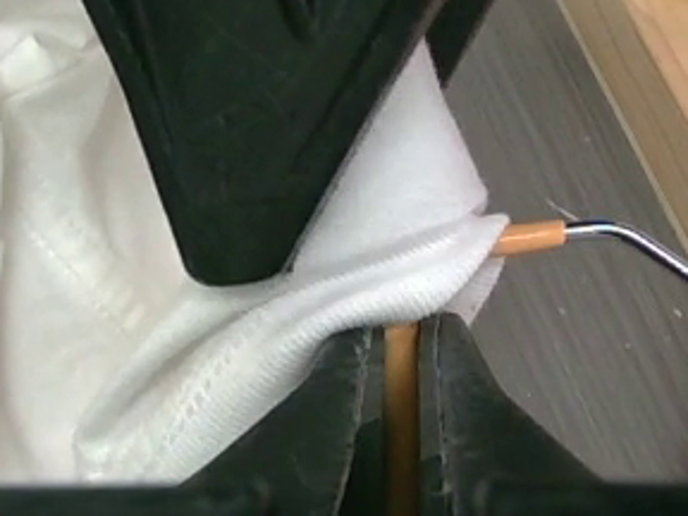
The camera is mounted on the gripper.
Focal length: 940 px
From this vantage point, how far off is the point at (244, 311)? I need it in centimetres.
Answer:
About 13.0cm
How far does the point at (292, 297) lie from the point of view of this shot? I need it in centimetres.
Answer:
About 12.6cm
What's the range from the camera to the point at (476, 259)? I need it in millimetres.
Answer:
About 130mm
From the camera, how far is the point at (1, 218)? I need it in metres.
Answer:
About 0.167m
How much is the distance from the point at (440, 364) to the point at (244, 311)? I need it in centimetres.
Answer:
About 2.9cm
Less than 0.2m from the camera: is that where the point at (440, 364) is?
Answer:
Yes
